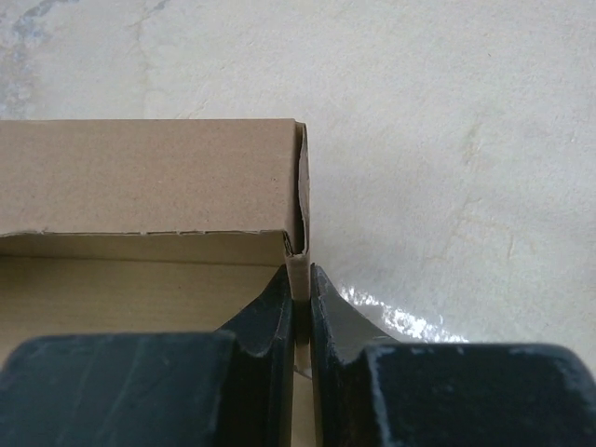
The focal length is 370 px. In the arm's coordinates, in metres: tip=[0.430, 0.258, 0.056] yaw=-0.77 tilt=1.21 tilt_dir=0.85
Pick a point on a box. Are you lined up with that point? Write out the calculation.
Box: pixel (142, 225)
Spot straight below the gripper: (302, 273)
Offset right in the picture: about -0.030 m
Offset up in the picture: about -0.001 m
Picture right, in the arm's axes = (cos(yaw), sin(yaw)) = (cos(-0.77), sin(-0.77)) = (0.718, -0.696)
Picture up, in the arm's axes = (-sin(yaw), cos(yaw)) = (0.696, 0.718)
Move = offset right * picture right + offset up * picture up = -0.030 * (0.718, -0.696) + (-0.001) * (0.696, 0.718) = (-0.022, 0.020) m
New position = tip + move = (0.430, 0.258) + (-0.022, 0.020) = (0.408, 0.278) m
Distance to move = sqrt((-0.022)^2 + 0.020^2) = 0.030 m
Lined up (within 0.02 m)? 0.030 >= 0.02, so no
